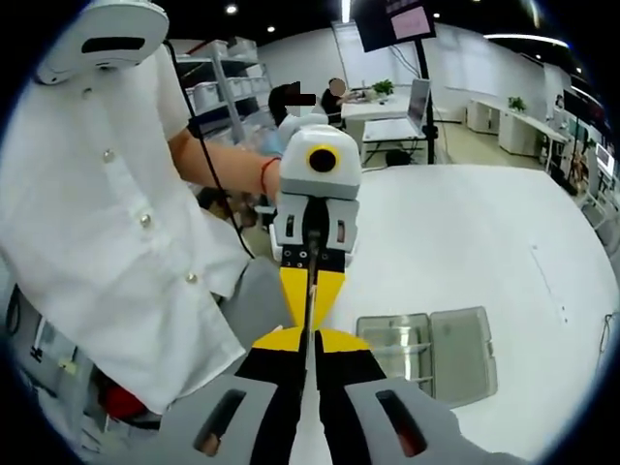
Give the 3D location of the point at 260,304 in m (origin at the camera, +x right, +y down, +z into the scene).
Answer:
(-0.077, 0.103, 0.293)

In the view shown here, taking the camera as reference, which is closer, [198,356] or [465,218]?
[198,356]

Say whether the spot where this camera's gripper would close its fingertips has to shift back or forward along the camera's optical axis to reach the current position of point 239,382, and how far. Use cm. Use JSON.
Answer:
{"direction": "back", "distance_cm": 7.2}

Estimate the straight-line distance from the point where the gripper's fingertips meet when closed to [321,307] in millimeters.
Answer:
20

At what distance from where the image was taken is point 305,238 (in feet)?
0.597

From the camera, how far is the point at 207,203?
5.383 ft

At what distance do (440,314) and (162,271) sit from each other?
0.385 m

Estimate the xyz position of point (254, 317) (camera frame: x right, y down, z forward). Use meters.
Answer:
(-0.083, 0.119, 0.279)

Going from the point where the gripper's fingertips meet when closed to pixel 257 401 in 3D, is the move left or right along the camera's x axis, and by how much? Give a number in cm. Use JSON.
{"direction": "left", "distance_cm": 2.0}

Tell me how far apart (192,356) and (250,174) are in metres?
0.249

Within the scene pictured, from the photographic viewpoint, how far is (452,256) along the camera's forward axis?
0.377 meters

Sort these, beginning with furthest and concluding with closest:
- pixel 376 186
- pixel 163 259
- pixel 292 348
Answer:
1. pixel 376 186
2. pixel 163 259
3. pixel 292 348

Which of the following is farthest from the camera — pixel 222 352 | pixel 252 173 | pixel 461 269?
pixel 461 269

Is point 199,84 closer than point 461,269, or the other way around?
point 461,269

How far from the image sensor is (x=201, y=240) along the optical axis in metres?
0.230

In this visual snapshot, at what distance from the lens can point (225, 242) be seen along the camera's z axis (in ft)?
0.903

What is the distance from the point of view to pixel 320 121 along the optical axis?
18.6 centimetres

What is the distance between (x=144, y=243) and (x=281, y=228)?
14.0 centimetres

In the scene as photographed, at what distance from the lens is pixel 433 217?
1.569 feet

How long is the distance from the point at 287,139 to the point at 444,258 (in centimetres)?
39.9

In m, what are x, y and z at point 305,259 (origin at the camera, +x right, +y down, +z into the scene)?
(-0.004, 0.018, 0.166)

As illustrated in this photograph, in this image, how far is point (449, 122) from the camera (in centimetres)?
338.9

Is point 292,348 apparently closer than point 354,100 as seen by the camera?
Yes

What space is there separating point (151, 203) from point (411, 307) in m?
0.422

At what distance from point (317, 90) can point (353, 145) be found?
187.48 inches

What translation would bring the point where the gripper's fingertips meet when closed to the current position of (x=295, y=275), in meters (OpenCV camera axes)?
(-0.015, -0.032, 0.031)

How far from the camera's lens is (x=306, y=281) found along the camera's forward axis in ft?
0.503
